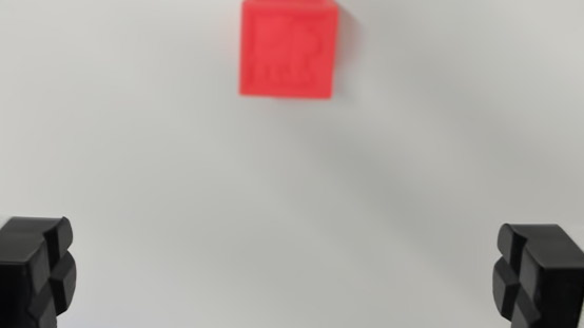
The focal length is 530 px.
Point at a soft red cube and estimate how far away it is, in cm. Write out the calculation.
Location: (288, 53)
Edges: (242, 43), (334, 48)
Apparent size = sqrt((334 - 242)**2 + (48 - 43)**2) = 92 px
Physical size ~ 5.1 cm
Distance = focal length * physical size / apparent size = 530 * 5.1 / 92 = 29.4 cm
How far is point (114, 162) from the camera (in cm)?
37.2
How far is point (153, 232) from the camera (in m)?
0.39
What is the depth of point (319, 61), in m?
0.30
